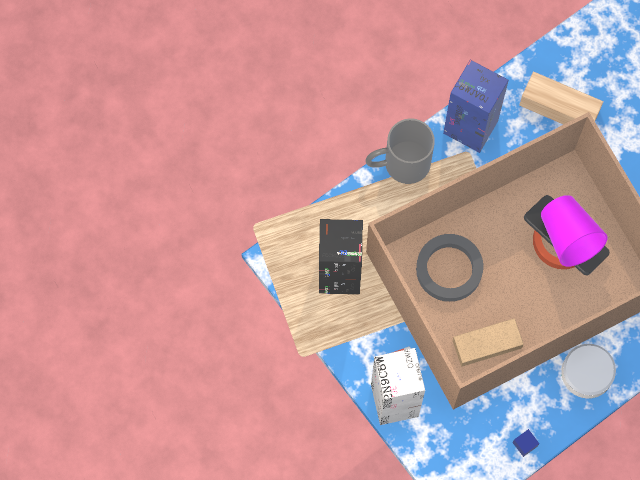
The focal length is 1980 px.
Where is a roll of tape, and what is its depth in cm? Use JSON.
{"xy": [449, 243], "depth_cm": 326.3}
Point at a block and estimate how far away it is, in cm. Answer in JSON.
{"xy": [557, 100], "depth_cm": 330.7}
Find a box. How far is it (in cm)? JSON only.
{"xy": [397, 386], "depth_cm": 300.5}
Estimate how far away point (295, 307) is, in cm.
326.1
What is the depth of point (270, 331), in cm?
409.2
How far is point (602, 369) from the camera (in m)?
3.198
